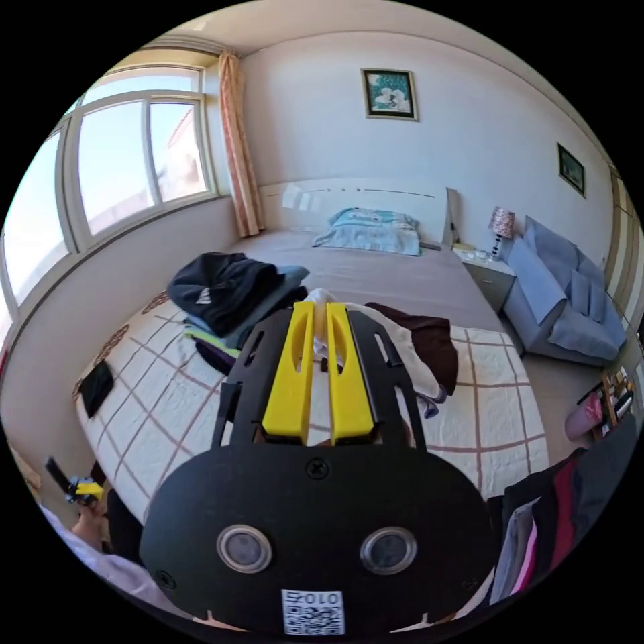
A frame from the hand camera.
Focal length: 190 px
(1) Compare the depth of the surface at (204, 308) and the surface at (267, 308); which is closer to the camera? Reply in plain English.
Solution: The surface at (204, 308), it seems.
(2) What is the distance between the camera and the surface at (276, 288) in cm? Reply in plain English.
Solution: The depth is 46.2 centimeters.
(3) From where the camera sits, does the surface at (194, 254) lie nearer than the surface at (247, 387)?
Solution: No
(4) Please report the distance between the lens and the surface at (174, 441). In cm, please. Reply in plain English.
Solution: Approximately 34.6 centimeters.
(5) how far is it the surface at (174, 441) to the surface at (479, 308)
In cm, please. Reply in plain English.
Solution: approx 120.8 centimeters
